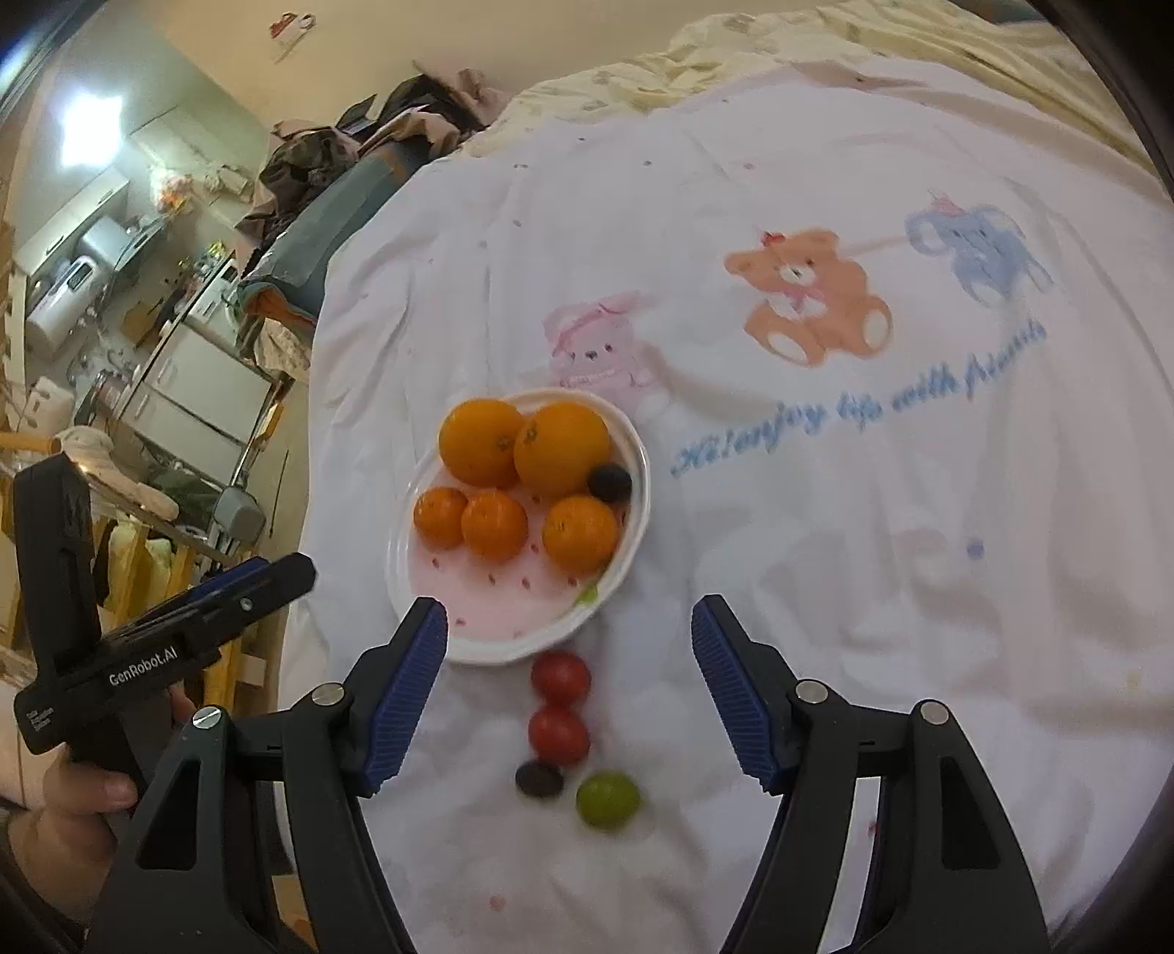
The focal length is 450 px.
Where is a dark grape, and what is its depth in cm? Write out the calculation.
Location: (610, 481)
Edge pixels: (586, 484), (632, 484)
Span in the image = 632 - 586 = 46 px
Actual span ≈ 2.6 cm
Distance = focal length × actual span / span in the image = 450 × 2.6 / 46 = 25.4 cm
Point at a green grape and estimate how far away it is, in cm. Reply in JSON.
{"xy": [607, 800], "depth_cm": 17.6}
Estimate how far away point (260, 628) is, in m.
1.321
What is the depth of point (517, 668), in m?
0.253
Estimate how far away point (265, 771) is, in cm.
5.9
